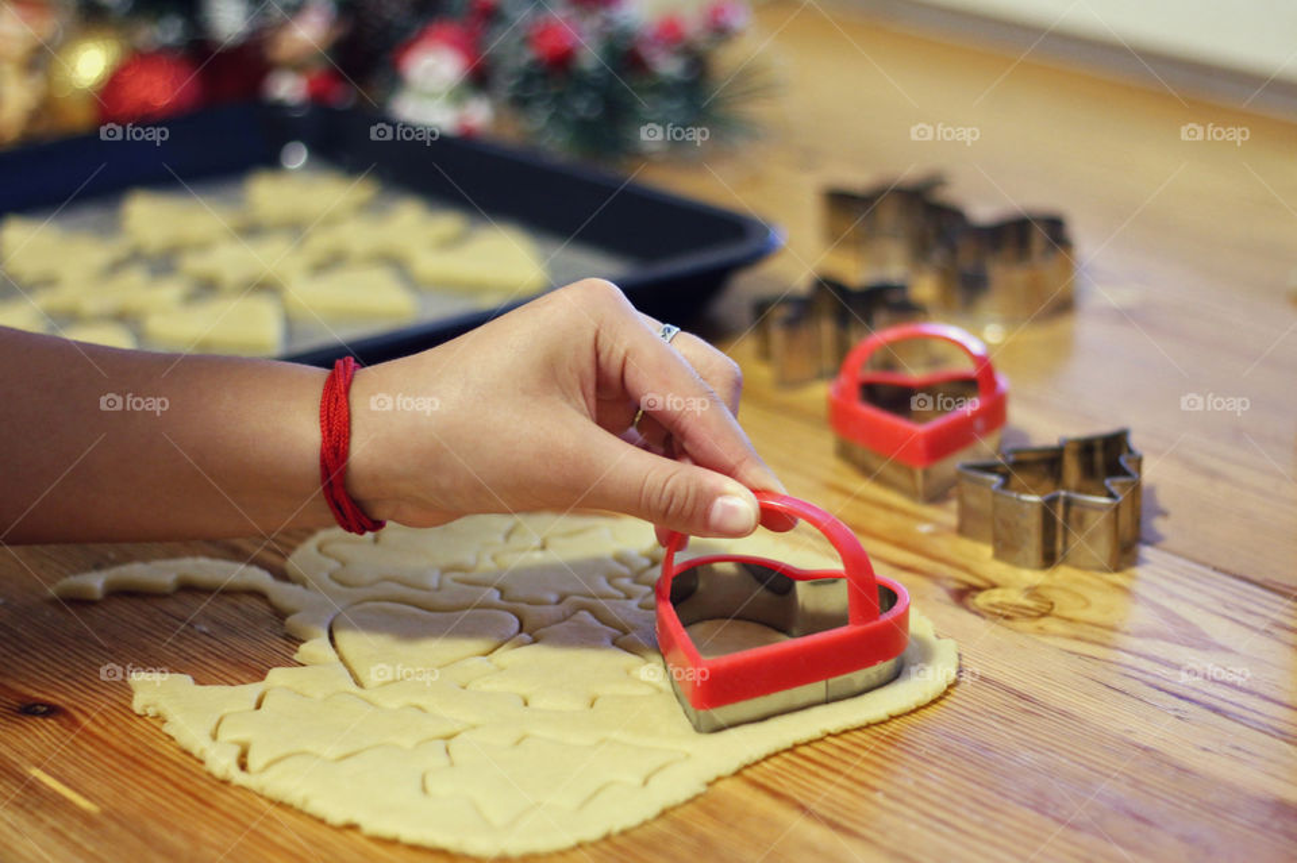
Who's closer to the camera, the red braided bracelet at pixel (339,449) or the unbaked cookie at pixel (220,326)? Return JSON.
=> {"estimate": "red braided bracelet"}
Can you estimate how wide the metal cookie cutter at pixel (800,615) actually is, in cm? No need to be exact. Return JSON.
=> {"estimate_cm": 6}
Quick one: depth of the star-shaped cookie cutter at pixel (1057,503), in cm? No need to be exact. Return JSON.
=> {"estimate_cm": 62}
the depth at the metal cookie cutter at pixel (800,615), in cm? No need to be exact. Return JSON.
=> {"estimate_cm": 59}
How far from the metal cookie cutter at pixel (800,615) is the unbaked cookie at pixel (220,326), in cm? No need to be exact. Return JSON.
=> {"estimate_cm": 32}
